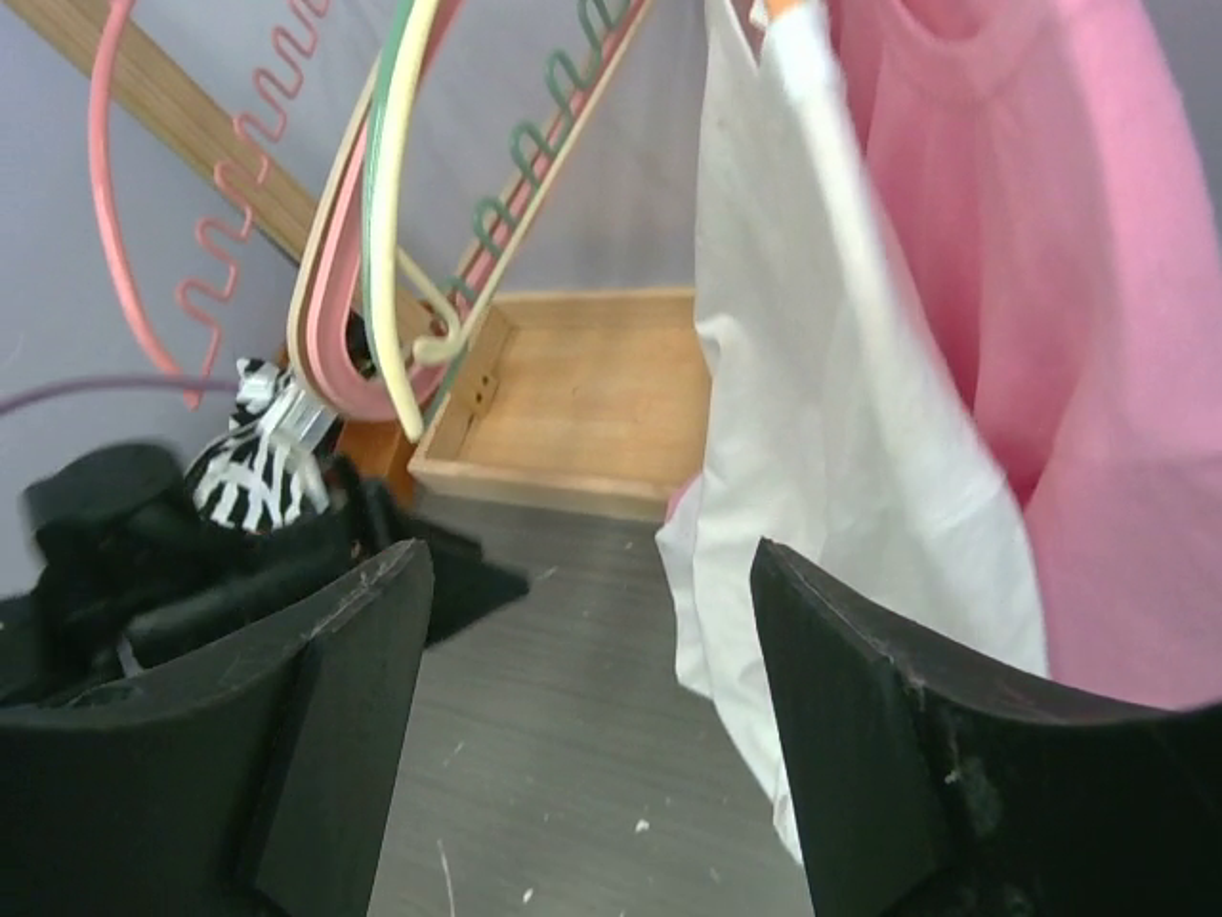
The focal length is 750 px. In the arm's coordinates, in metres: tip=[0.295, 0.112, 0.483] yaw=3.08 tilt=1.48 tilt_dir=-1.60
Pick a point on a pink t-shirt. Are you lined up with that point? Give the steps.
Pink t-shirt: pixel (1024, 134)
Going straight down, the gripper lands at: (856, 849)
Error right in the picture ≈ 0.124 m
Error up in the picture ≈ 0.142 m
Picture right, in the arm's axes = (cos(yaw), sin(yaw)) = (cos(3.08), sin(3.08)) = (-0.998, 0.062)
Picture up, in the arm's axes = (-sin(yaw), cos(yaw)) = (-0.062, -0.998)
Move = error right × picture right + error up × picture up = 0.124 × (-0.998, 0.062) + 0.142 × (-0.062, -0.998) = (-0.133, -0.134) m
New position = tip + move = (0.295, 0.112) + (-0.133, -0.134) = (0.162, -0.022) m
Distance to move = √((-0.133)² + (-0.134)²) = 0.189 m
Lined up (within 0.02 m)? 0.189 ≥ 0.02, so no
